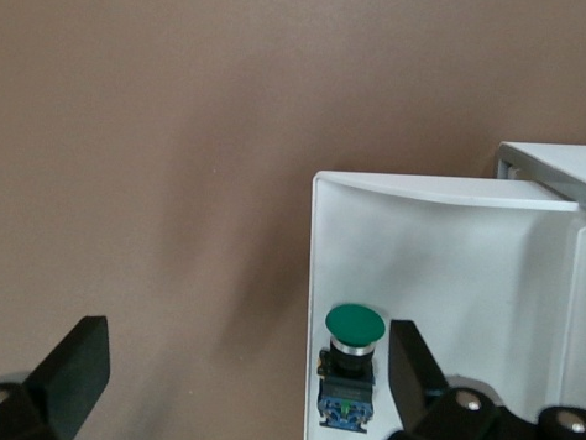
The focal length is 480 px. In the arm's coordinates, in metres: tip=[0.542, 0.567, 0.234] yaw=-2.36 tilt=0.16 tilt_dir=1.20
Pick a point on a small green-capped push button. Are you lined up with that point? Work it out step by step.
Small green-capped push button: pixel (354, 325)
Spot straight below the gripper: (310, 178)
Offset right in the image: about 0.036 m
Offset up in the image: about -0.077 m
Image right, in the arm's axes = (cos(yaw), sin(yaw)) = (cos(-2.36), sin(-2.36)) = (-0.710, -0.704)
Image up, in the arm's axes = (-sin(yaw), cos(yaw)) = (0.704, -0.710)
Move = offset right * image right + offset up * image up = 0.036 * (-0.710, -0.704) + (-0.077) * (0.704, -0.710) = (-0.080, 0.029) m
Target = tip + move = (0.542, 0.567) + (-0.080, 0.029) = (0.462, 0.596) m
Distance to move = sqrt((-0.080)^2 + 0.029^2) = 0.085 m
Lined up (within 0.02 m)? 0.085 >= 0.02, so no
